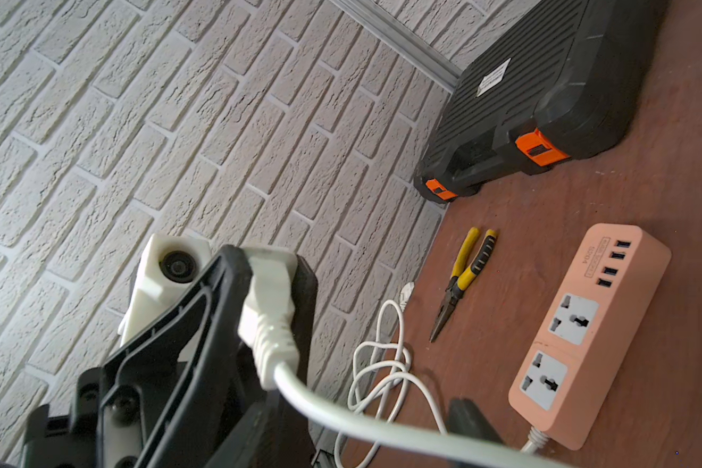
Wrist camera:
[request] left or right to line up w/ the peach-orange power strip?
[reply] right
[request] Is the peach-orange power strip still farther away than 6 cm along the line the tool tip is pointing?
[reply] Yes
